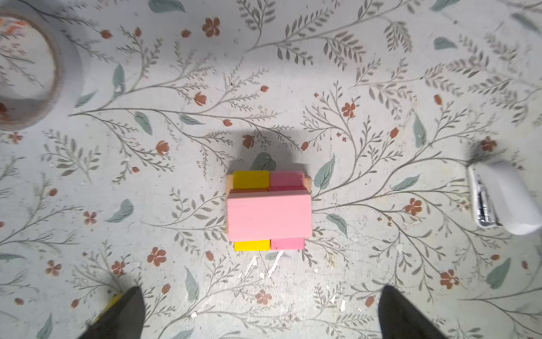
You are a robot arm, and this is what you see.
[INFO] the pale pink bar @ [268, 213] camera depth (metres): 0.19
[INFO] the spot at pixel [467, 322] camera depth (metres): 0.28
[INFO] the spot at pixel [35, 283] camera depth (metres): 0.24
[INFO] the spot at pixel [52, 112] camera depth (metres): 0.22
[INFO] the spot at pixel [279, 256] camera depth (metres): 0.26
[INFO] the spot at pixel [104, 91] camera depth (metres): 0.23
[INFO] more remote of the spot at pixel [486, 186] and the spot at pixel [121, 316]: spot at pixel [486, 186]
